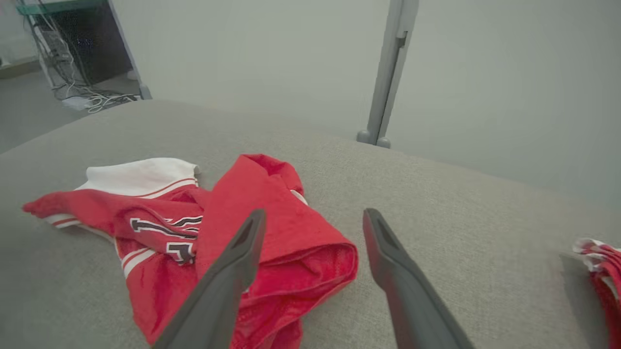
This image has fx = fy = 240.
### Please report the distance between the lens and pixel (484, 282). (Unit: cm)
21.7 cm

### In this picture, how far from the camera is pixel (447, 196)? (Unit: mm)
313 mm

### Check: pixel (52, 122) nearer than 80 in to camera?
Yep

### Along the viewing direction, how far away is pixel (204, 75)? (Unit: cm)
86.6 cm

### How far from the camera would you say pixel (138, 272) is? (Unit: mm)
192 mm

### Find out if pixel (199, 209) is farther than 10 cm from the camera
Yep

